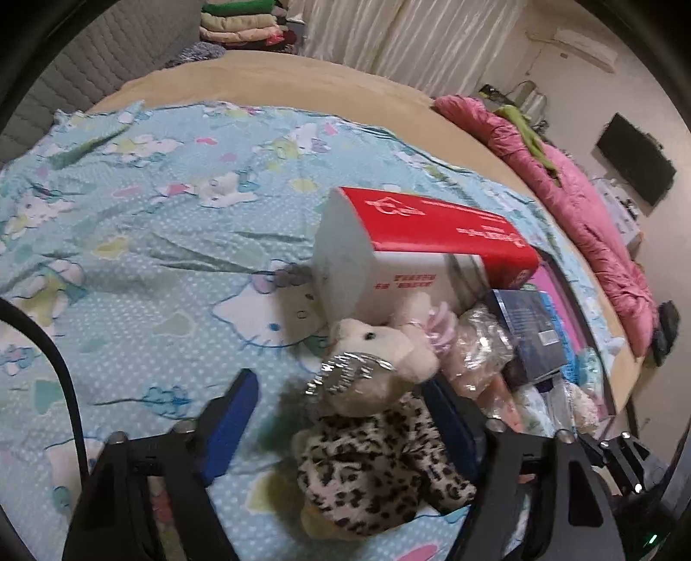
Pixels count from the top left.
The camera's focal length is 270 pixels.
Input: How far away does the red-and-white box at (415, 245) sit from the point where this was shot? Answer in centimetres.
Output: Roughly 13.5cm.
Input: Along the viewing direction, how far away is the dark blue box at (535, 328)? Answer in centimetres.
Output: Roughly 16.5cm.
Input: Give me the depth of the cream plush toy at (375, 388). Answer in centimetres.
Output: Roughly 10.2cm.
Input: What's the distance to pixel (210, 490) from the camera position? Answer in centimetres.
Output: Roughly 10.1cm.
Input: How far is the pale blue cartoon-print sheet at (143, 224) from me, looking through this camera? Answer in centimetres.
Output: Roughly 16.8cm.
